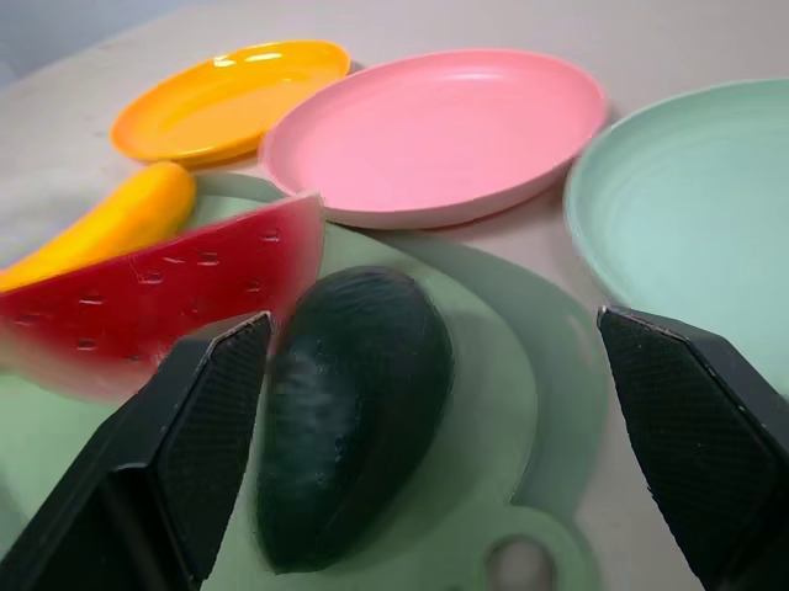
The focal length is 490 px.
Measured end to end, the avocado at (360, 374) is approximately 3.4 inches.
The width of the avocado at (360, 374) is 2.0 inches.
